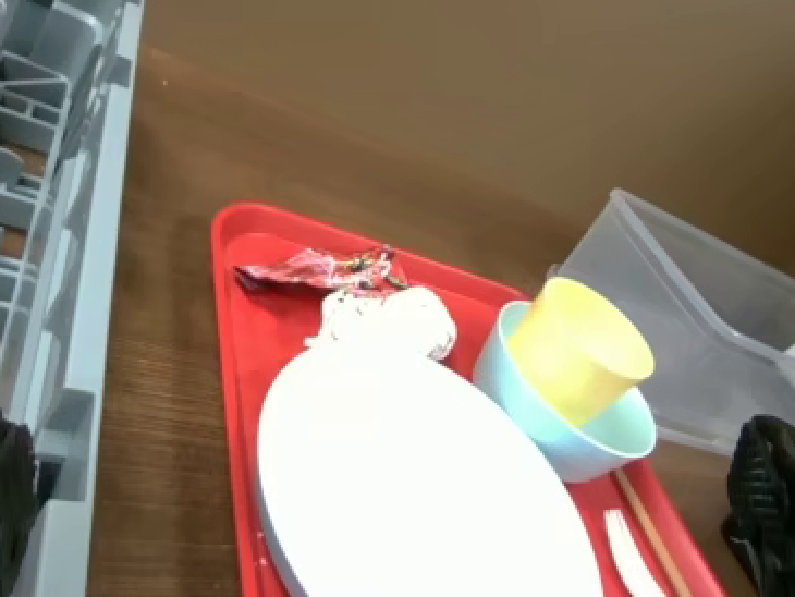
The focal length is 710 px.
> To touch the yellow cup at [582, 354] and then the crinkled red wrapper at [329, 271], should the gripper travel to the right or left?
left
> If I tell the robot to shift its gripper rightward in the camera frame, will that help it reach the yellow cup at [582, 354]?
yes
